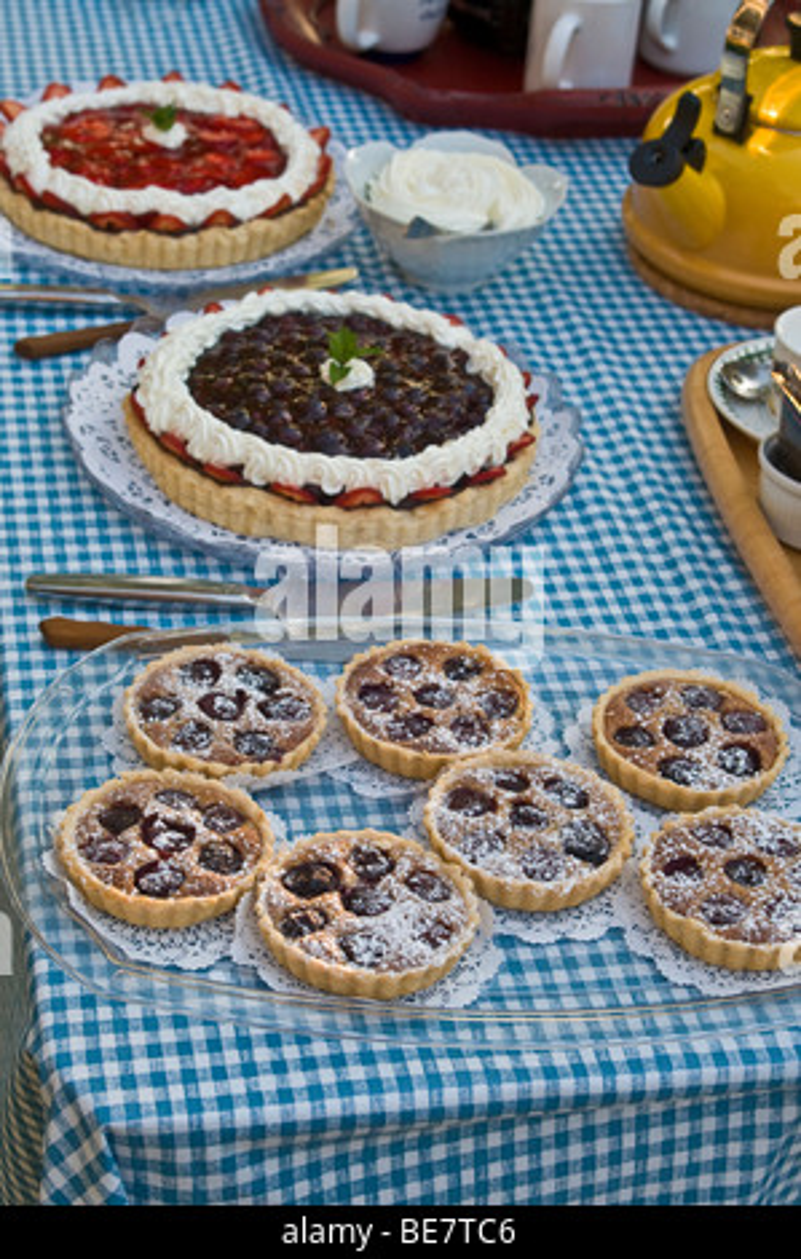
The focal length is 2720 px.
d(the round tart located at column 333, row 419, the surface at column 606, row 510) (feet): 0.6
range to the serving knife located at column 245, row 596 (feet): 5.3
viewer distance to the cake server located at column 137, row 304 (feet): 6.2
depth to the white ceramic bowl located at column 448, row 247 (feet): 6.3
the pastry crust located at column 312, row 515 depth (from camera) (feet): 5.4
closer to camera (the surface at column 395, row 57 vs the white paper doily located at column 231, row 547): white paper doily located at column 231, row 547
